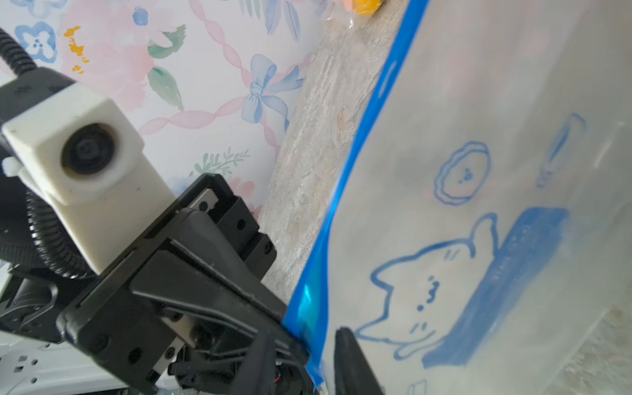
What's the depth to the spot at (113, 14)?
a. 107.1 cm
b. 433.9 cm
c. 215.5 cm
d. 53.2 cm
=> d. 53.2 cm
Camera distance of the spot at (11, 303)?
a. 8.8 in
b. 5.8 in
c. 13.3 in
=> a. 8.8 in
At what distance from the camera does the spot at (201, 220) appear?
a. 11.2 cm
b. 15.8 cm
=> b. 15.8 cm
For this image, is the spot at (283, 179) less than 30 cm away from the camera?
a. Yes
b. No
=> b. No
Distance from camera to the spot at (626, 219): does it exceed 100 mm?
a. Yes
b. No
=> a. Yes
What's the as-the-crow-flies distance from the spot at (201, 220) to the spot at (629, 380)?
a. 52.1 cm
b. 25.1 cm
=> b. 25.1 cm
